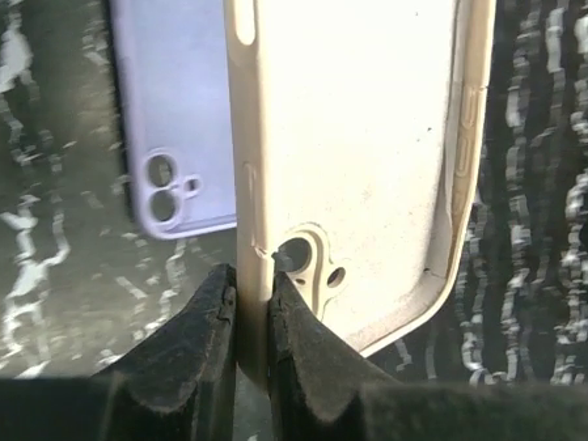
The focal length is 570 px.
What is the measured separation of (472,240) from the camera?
0.438 m

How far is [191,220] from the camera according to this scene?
0.292m

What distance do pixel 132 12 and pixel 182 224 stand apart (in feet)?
0.347

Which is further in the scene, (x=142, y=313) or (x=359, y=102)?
(x=142, y=313)

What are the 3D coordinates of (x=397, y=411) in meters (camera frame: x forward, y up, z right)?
(0.033, -0.011, 0.006)

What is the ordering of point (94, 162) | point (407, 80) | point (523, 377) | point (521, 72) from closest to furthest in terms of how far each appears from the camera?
1. point (407, 80)
2. point (94, 162)
3. point (521, 72)
4. point (523, 377)

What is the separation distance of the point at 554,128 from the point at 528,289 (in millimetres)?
139

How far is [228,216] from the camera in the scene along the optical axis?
304mm

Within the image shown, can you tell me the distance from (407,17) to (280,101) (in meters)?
0.037

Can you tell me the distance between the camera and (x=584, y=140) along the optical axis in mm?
525

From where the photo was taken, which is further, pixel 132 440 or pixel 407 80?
pixel 407 80

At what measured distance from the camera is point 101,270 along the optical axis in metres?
0.268

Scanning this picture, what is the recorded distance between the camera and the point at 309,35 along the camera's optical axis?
0.386 feet

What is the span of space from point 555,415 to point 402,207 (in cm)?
12.1

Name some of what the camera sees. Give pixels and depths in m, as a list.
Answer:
- phone case [358,89]: 0.130 m

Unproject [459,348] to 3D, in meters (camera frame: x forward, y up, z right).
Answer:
(0.442, -0.098, 0.125)

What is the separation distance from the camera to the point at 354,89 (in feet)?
0.425

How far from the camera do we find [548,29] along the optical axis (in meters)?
0.476
